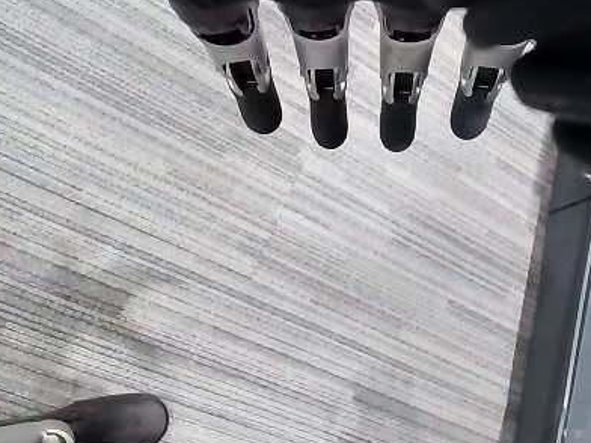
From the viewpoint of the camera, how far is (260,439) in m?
0.550

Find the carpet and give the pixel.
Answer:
(113,252)

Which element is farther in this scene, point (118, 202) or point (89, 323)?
point (118, 202)

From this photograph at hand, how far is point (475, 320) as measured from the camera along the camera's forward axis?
675 mm

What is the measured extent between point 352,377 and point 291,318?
11.4 cm

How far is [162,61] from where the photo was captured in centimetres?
66.2

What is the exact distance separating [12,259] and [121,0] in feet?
1.181

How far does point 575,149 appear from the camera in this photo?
71 mm

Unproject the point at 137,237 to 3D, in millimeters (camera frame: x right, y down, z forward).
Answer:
(-182, 21, 585)

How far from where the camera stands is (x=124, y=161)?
60.8 centimetres

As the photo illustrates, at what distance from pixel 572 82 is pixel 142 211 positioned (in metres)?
0.580

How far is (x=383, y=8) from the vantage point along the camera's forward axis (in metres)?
0.114

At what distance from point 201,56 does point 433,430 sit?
0.612m

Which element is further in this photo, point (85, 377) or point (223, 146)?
point (223, 146)

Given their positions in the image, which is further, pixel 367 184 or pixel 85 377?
pixel 367 184

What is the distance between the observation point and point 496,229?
29.25 inches

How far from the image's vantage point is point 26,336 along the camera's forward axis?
1.729 feet

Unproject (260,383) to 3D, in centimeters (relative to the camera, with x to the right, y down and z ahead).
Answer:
(-4.2, 20.0, 57.0)
